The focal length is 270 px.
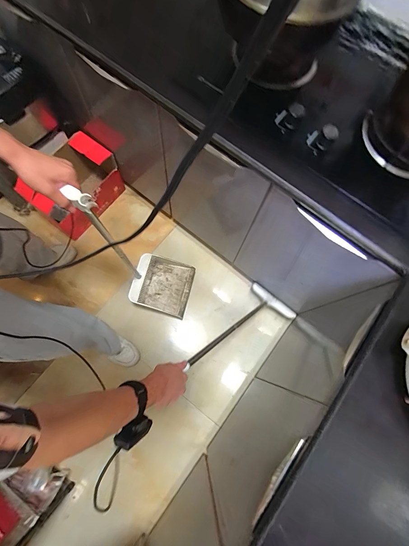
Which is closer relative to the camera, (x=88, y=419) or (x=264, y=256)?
(x=88, y=419)

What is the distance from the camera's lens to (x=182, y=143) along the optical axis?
87.1 cm

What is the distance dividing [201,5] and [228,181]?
2.158 feet

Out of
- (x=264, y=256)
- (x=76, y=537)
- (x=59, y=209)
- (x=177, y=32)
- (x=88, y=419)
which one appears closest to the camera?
(x=88, y=419)

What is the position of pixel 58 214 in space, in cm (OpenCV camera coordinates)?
(-71.4, -28.4, 134.3)

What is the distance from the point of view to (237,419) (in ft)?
3.808

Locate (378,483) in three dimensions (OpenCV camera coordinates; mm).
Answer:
(497, 600, 784)

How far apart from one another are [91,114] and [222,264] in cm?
85.2

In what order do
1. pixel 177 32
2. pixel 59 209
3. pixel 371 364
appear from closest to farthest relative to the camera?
pixel 371 364 < pixel 177 32 < pixel 59 209

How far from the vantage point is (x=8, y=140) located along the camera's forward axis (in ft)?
1.424

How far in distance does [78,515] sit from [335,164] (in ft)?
5.249

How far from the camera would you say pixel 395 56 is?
780mm

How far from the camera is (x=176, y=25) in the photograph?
93.1cm

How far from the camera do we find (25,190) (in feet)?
3.650

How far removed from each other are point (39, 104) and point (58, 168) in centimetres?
89.5

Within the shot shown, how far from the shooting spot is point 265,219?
4.687 feet

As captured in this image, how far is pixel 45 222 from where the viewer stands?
1.422m

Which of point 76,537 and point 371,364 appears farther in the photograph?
point 76,537

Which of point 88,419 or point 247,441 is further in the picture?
point 247,441

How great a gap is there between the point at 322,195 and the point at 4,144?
2.136 ft

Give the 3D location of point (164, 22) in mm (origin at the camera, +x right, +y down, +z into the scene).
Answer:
(-139, -867, 953)

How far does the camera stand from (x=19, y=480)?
91.0 cm

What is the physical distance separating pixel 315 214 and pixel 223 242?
104.9cm
